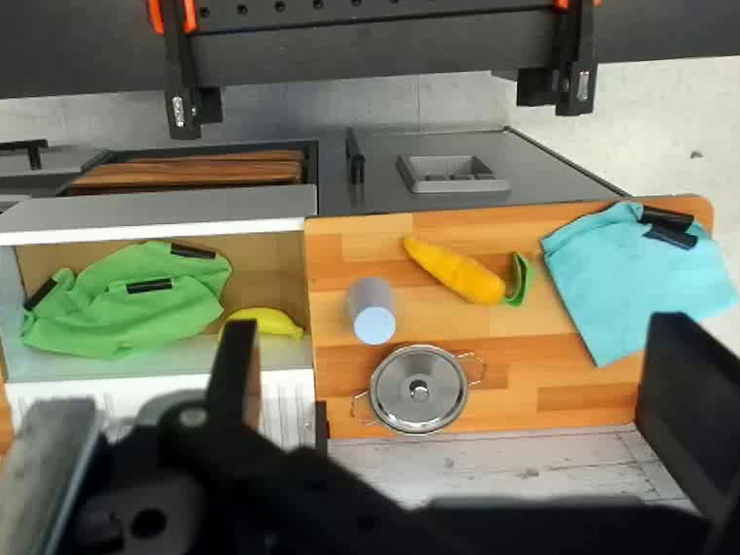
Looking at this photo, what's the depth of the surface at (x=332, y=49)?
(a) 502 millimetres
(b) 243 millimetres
a
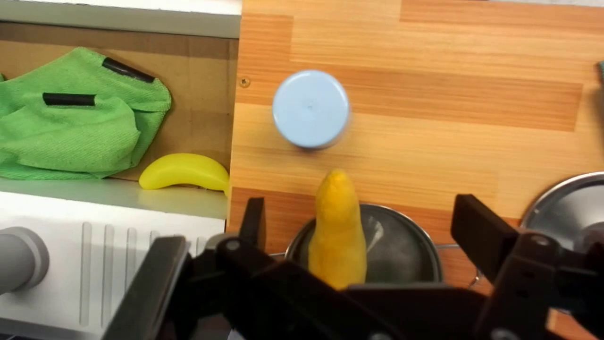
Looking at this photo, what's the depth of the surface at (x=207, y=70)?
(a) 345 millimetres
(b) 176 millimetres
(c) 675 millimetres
a
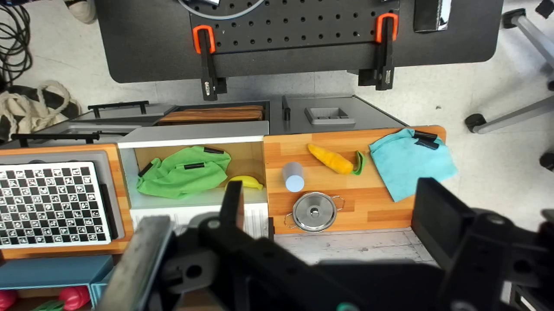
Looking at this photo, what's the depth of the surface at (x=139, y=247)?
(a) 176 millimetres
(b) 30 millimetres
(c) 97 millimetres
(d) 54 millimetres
c
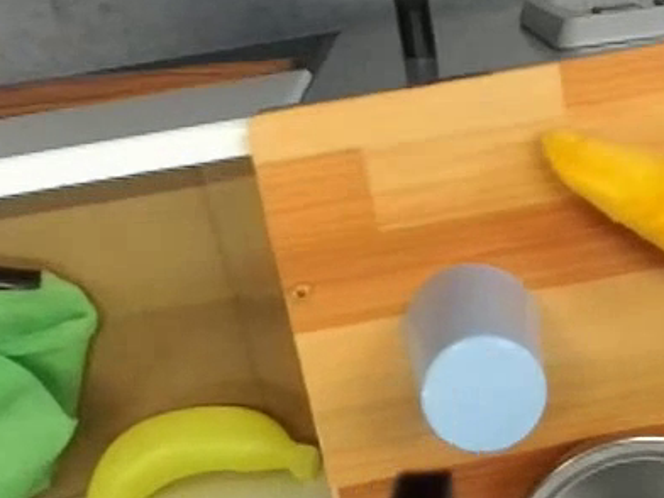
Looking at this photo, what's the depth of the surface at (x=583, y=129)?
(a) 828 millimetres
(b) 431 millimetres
b
